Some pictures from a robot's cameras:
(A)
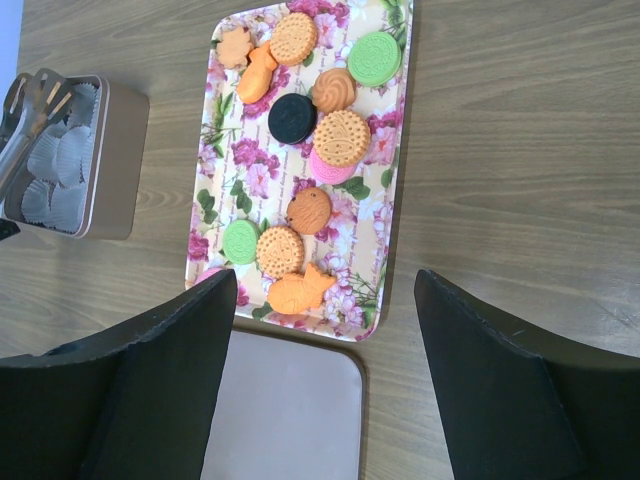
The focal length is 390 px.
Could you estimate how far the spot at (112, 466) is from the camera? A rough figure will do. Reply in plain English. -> From the viewpoint of this photo, the spot at (112, 466) is 0.07 metres away.
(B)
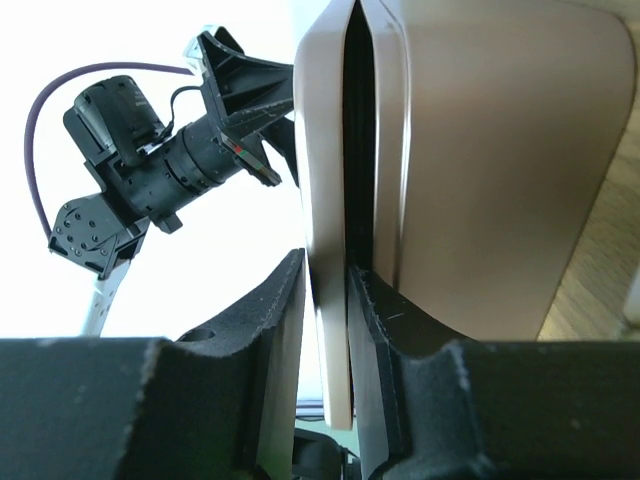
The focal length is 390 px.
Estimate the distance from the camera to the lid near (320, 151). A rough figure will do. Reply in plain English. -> In camera coordinates, the lid near (320, 151) has a depth of 0.11 metres.
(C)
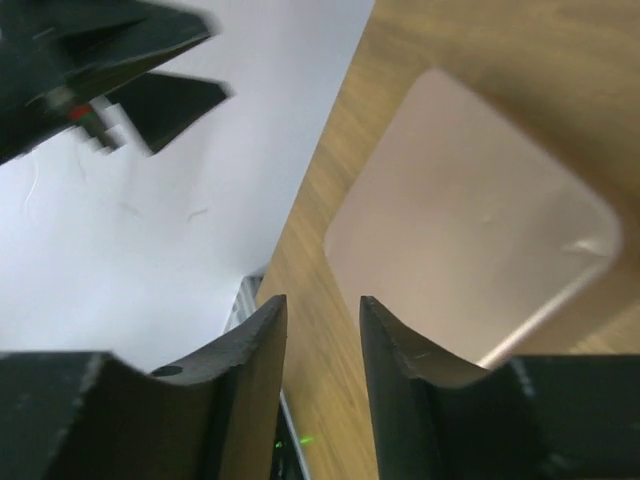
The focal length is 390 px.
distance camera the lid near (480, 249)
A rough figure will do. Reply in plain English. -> Relative to the camera, the lid near (480, 249) sits at a depth of 0.21 metres.
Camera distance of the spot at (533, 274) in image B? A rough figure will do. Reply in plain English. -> The distance between the lens and the spot at (533, 274) in image B is 0.13 metres.
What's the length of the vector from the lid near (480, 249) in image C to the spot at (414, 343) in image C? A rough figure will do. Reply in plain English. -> The distance separating the lid near (480, 249) in image C and the spot at (414, 343) in image C is roughly 0.14 metres.
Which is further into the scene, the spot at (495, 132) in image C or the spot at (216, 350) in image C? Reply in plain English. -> From the camera's viewpoint, the farther of the spot at (495, 132) in image C and the spot at (216, 350) in image C is the spot at (495, 132) in image C.
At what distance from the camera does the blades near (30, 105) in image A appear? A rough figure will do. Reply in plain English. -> Judging by eye, the blades near (30, 105) in image A is 0.41 metres from the camera.
